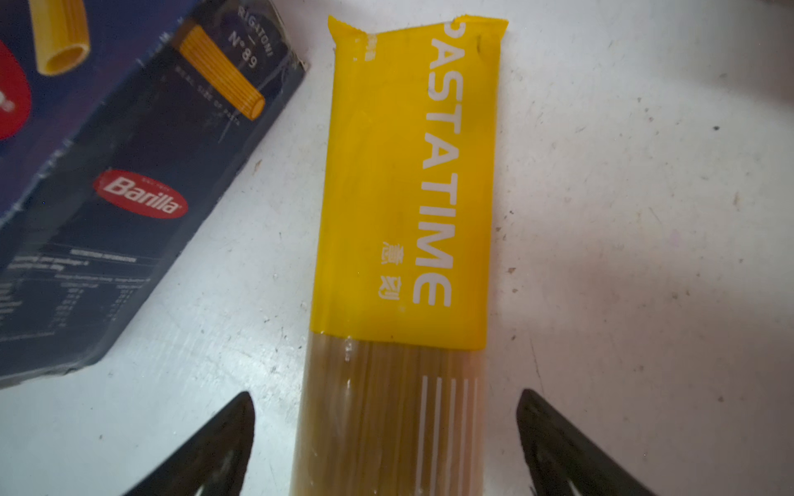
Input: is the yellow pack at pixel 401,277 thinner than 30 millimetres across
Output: No
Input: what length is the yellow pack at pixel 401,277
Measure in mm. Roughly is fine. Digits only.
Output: 135
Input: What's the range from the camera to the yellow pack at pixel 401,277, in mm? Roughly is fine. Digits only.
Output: 117
